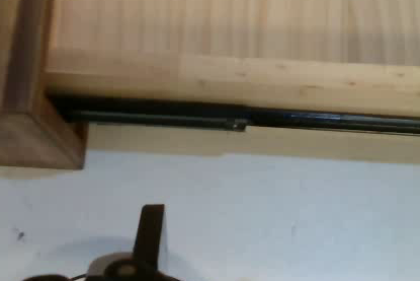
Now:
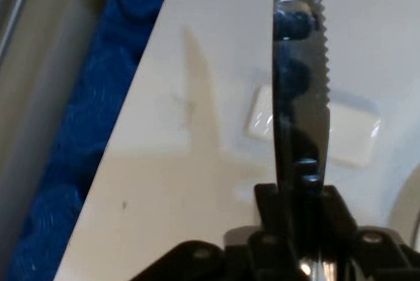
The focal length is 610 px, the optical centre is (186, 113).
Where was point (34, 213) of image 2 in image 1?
out of view
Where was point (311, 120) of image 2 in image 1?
out of view
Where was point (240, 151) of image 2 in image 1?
out of view
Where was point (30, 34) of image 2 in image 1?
out of view
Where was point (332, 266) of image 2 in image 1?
out of view
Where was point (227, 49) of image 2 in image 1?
out of view
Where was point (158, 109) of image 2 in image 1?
out of view
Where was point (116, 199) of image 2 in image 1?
out of view
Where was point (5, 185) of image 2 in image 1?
out of view
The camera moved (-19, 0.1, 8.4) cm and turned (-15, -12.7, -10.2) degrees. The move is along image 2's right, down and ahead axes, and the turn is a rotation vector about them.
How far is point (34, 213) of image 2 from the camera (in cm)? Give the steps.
Same point in image 1: out of view, so can't triangulate
Estimated depth: about 62.7 cm
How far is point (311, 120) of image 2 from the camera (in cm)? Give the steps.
Same point in image 1: out of view, so can't triangulate
Estimated depth: about 17.2 cm
